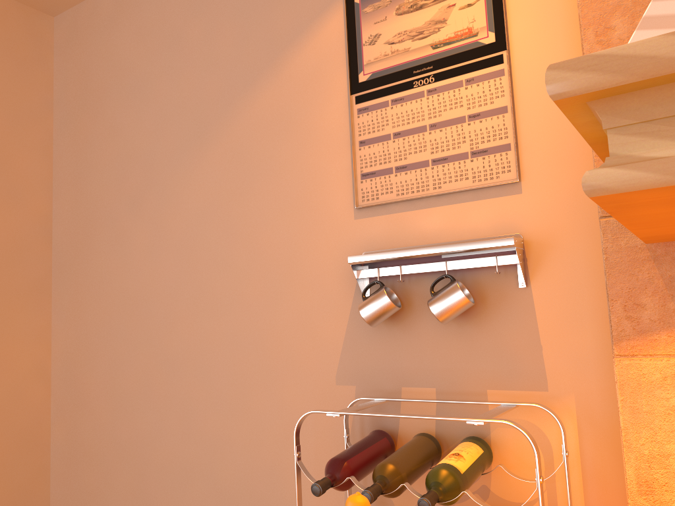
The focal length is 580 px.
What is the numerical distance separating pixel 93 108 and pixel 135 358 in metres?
0.94

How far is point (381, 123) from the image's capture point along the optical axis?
147 centimetres

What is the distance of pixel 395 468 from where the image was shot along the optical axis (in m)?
1.15

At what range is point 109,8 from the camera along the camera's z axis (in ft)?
7.02

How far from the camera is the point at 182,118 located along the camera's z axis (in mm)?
1882

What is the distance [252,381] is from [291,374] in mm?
140

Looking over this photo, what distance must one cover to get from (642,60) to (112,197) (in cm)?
187

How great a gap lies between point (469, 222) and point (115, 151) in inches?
52.6

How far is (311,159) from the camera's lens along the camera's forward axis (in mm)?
1590

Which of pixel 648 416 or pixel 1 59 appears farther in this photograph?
pixel 1 59

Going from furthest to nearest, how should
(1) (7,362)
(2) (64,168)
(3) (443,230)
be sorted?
(2) (64,168)
(1) (7,362)
(3) (443,230)

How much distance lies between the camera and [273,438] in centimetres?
159

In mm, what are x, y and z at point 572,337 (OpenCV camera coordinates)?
(481, 172, 1196)

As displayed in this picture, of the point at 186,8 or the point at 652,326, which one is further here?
the point at 186,8

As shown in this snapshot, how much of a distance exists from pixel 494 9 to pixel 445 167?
37cm

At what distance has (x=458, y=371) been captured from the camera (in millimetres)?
1322

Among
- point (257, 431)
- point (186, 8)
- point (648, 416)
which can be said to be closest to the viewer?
point (648, 416)

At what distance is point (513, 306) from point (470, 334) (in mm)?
115

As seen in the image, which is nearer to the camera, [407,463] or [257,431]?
[407,463]

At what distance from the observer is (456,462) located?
113cm

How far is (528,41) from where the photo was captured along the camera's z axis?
1.29 metres

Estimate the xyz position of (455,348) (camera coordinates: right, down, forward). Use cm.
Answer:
(27, 22, 133)

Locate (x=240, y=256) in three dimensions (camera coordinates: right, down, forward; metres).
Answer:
(-0.28, 0.01, 1.71)
